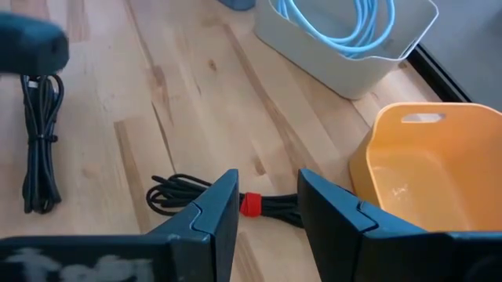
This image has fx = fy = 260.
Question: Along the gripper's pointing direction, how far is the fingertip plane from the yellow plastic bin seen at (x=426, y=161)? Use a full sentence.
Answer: Projected onto the approach axis, the distance from the fingertips to the yellow plastic bin seen at (x=426, y=161) comes to 16.9 centimeters.

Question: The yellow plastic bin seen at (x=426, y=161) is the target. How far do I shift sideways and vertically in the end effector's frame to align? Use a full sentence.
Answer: In the end effector's frame, pointing the fingers straight at the yellow plastic bin seen at (x=426, y=161) calls for a shift of 19.4 centimeters right and 7.1 centimeters down.

